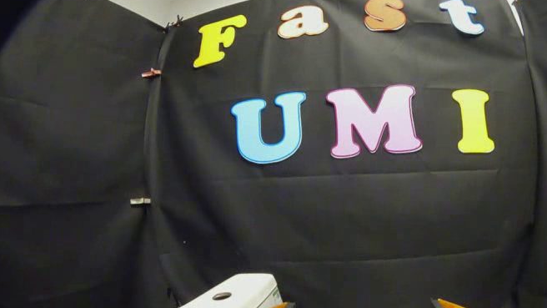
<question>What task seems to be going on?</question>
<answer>Can't tell from this view</answer>
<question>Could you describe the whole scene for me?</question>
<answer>A black fabric backdrop fills most of the view, with clips along a seam on the left and colourful letters spelling "Fast UMI" on it. At the bottom edge, part of a white boxy object with a dark oval mark pokes into view, along with small bits of orange.</answer>
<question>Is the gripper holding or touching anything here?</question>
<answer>It's not clear, because only a white boxy object and bits of orange show at the bottom edge, and no definite grip can be seen.</answer>
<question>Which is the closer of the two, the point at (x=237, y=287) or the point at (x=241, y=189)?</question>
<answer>The point at (x=237, y=287)</answer>
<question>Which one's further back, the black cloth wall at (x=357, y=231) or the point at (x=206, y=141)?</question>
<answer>The point at (x=206, y=141)</answer>
